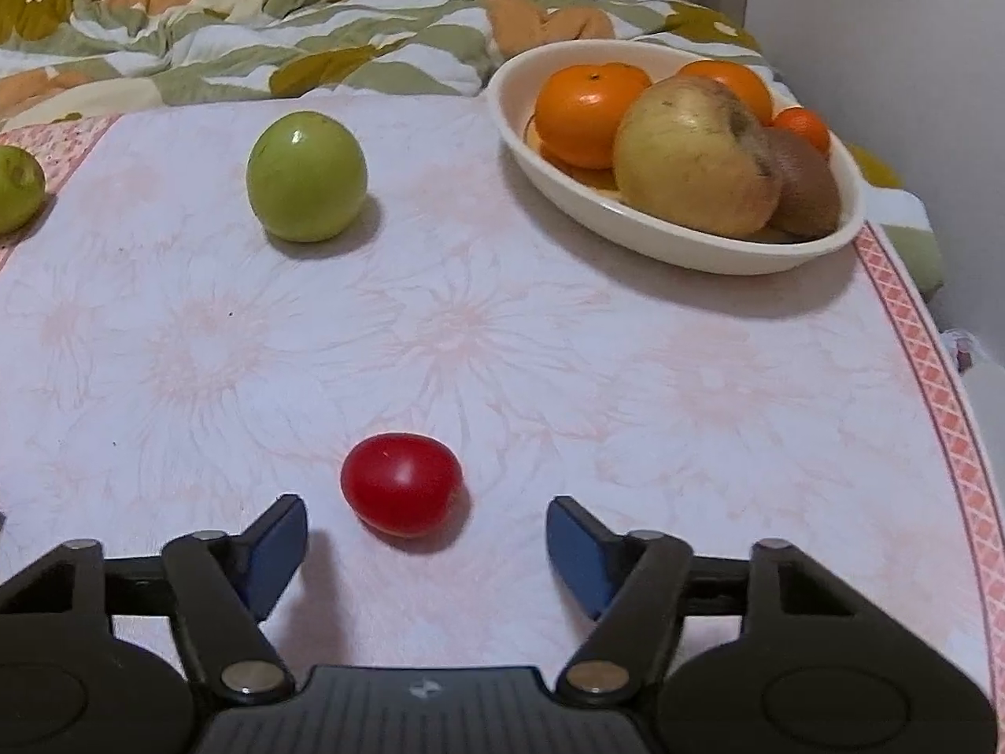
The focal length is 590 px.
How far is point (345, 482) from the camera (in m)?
0.169
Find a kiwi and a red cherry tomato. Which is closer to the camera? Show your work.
Kiwi: at (806, 212), depth ≈ 21.7 cm
Red cherry tomato: at (404, 482), depth ≈ 15.9 cm
Compare the depths: 15.9 < 21.7
Closer: red cherry tomato
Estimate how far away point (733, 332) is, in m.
0.214
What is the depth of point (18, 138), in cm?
34.9
